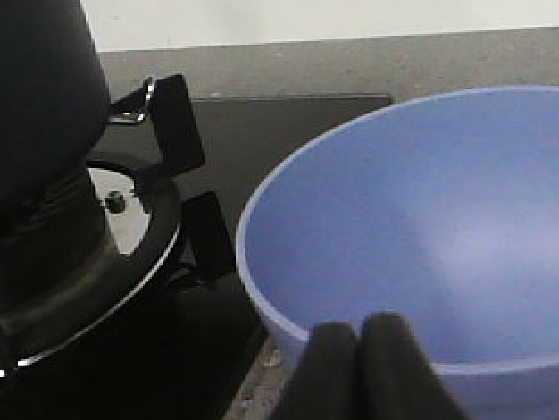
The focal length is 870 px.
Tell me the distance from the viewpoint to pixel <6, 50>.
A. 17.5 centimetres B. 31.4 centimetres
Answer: B.
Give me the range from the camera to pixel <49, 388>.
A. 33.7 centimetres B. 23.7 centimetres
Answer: A.
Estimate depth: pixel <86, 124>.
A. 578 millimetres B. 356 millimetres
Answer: B.
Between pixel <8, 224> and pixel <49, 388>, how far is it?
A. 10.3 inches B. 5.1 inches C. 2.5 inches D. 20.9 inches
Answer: C.
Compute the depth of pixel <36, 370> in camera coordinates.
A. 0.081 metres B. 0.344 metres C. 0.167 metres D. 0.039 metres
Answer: B.
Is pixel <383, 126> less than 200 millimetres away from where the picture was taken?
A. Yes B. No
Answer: B.
